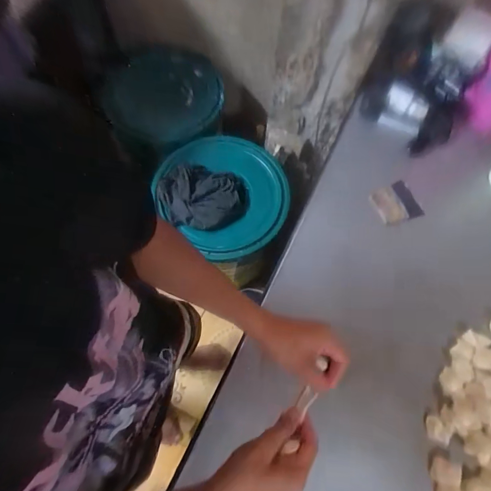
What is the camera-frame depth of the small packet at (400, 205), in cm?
79.1
